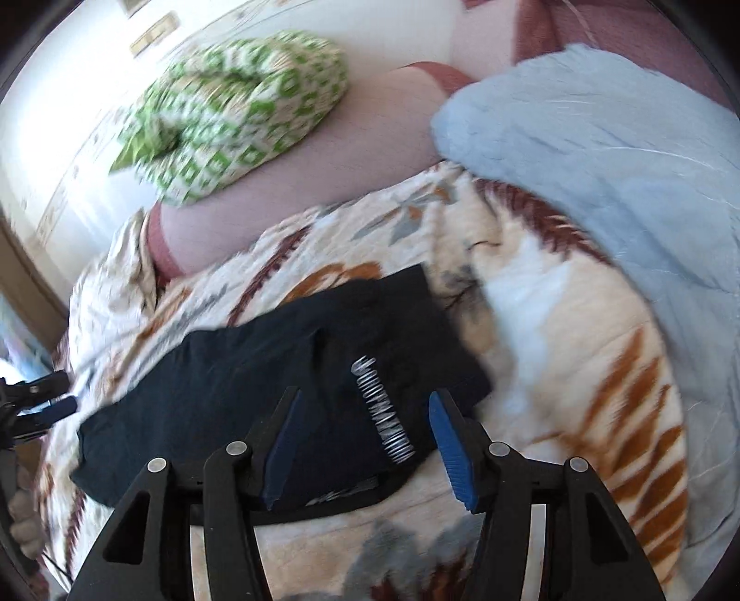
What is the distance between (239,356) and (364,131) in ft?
1.32

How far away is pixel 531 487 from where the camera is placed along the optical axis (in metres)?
0.06

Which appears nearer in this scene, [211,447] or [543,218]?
[543,218]

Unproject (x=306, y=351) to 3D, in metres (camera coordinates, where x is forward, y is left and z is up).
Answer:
(0.197, 0.042, -0.024)

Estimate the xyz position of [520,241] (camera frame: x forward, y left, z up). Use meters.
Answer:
(0.185, -0.116, 0.058)

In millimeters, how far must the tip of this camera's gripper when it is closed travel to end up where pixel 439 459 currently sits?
56

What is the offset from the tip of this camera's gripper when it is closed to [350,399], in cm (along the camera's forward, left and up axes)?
(2.8, 1.0, -1.0)

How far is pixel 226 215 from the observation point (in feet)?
1.53

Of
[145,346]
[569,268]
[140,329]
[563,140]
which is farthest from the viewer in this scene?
[140,329]

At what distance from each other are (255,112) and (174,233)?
1.086 ft

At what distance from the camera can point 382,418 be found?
0.14 m

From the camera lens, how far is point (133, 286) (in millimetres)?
463

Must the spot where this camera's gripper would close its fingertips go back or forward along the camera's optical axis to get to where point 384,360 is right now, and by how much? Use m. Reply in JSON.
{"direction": "forward", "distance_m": 0.033}

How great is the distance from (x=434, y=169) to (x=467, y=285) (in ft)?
0.98

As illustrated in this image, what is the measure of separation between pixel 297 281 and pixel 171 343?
0.22 metres

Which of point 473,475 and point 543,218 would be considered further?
point 543,218

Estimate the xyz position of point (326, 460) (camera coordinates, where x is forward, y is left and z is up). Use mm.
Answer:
(143, 22, -79)

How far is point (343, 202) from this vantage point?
46.9cm

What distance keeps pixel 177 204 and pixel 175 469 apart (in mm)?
553

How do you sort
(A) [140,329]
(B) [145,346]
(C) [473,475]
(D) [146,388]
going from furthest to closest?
(A) [140,329] → (B) [145,346] → (D) [146,388] → (C) [473,475]

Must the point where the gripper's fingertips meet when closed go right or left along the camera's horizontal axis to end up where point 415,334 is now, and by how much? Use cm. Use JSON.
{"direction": "right", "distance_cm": 2.9}

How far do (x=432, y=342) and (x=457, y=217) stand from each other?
0.518 feet

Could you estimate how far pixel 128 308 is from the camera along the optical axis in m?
0.45

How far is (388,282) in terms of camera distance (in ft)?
0.68

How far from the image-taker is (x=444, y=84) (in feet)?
1.24

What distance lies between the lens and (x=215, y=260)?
1.694 feet

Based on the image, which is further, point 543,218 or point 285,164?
point 285,164
